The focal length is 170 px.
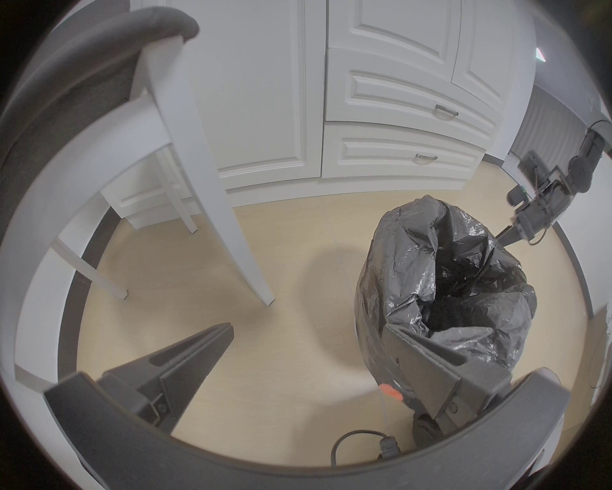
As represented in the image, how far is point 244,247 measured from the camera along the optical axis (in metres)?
0.198

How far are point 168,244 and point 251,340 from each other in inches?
17.24

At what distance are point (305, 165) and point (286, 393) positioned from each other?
22.40 inches

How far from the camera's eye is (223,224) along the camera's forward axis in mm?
155

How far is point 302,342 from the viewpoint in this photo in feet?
1.021

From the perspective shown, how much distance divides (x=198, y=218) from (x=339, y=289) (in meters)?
0.535

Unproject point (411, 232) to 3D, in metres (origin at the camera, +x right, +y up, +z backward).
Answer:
(0.105, 0.013, -0.147)

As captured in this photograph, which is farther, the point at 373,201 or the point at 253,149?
the point at 373,201

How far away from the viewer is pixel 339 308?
13.93 inches

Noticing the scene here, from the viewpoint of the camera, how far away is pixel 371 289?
5.87 inches

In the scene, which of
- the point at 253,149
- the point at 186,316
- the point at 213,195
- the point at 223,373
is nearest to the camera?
the point at 213,195

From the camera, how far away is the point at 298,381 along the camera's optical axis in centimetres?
26.4

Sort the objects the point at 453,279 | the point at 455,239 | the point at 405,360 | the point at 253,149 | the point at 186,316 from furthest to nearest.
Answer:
the point at 253,149 → the point at 186,316 → the point at 453,279 → the point at 455,239 → the point at 405,360

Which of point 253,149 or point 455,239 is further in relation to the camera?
point 253,149

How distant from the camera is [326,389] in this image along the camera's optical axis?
0.827 feet

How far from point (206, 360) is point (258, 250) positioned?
40.0 centimetres

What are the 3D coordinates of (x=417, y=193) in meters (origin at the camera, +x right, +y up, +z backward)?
(0.483, 0.227, -0.613)

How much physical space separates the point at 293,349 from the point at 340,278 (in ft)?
0.648

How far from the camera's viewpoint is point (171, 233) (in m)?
0.493

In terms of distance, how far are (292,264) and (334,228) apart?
6.90 inches

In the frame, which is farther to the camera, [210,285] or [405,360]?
[210,285]

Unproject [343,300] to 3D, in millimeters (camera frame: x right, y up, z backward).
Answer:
(87, -126, -365)

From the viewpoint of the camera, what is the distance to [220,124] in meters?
0.324
